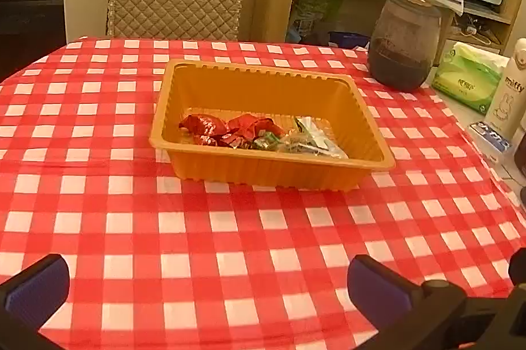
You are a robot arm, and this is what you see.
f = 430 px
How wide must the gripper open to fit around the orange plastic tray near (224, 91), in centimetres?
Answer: Approx. 27.6 cm.
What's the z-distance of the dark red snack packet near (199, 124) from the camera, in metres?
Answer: Approx. 0.548 m.
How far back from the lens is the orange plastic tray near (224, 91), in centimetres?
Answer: Approx. 61.5 cm.
